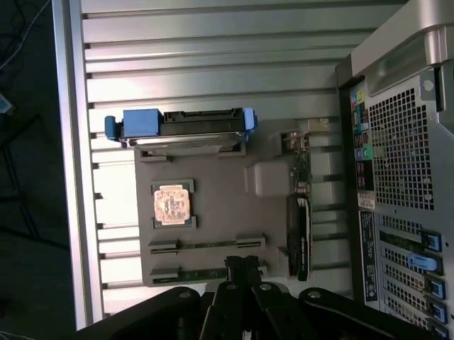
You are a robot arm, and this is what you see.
(1) Compare the depth of the upright dark expansion card and the silver processor chip; which is closer to the camera?
Solution: upright dark expansion card
(2) The silver processor chip width (centimetres)? Leave out the unit.
Solution: 4.4
(3) Estimate depth: the blue-framed hard drive. I need it in centimetres. Leave out the unit.
Solution: 21.5
